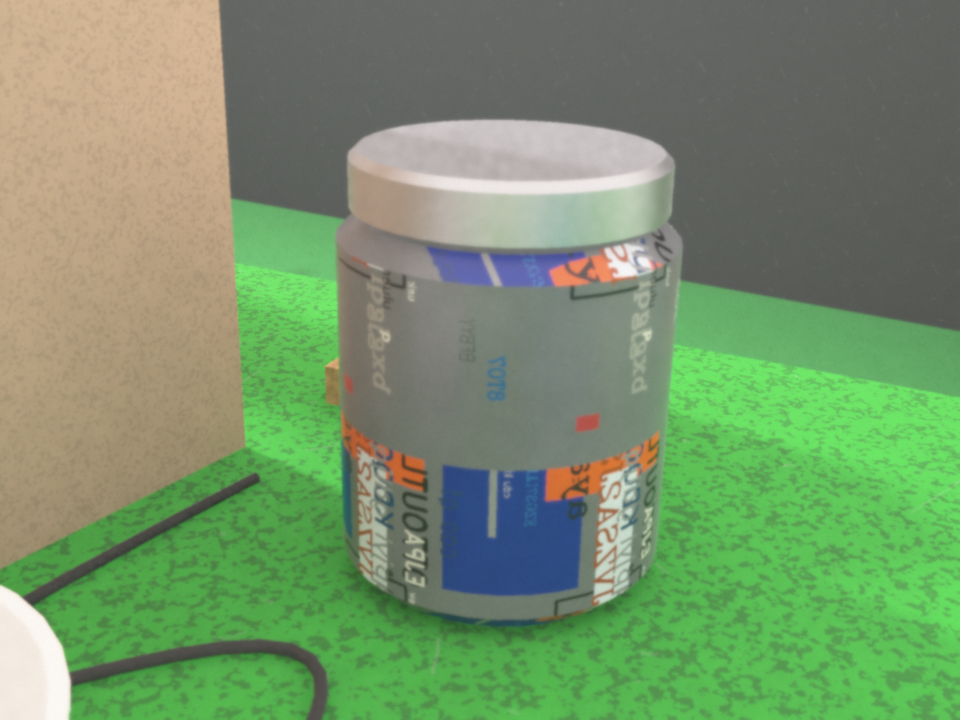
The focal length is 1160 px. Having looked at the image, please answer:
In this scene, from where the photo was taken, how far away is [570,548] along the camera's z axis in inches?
10.04

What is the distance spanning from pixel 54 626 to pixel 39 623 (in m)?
0.079

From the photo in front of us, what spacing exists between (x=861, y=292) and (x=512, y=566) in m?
3.152

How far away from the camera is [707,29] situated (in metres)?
3.210

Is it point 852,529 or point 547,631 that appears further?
point 852,529

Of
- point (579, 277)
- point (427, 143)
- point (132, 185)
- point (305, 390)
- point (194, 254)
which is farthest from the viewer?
point (305, 390)

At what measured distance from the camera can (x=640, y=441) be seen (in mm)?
257

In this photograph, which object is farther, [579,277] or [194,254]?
[194,254]

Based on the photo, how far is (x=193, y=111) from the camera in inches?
12.00

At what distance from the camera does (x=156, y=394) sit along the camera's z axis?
31.6 cm

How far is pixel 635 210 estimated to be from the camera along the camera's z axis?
0.238 metres

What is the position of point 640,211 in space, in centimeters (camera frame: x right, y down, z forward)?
(3.3, -3.1, 23.9)

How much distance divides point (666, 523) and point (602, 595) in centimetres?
5.4

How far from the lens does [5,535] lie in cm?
28.4

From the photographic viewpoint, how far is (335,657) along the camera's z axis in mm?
254

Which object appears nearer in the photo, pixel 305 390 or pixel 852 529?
pixel 852 529

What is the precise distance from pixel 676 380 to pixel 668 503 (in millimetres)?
92

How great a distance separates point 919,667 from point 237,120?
4165 mm

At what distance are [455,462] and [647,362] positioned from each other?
1.85 inches

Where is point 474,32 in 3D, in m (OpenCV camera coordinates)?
(-0.017, -1.017, 3.586)

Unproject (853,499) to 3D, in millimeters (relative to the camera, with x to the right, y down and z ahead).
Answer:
(106, 40, 327)

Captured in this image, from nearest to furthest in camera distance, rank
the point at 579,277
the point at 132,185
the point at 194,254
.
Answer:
the point at 579,277
the point at 132,185
the point at 194,254

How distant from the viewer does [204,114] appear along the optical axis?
30.8 cm
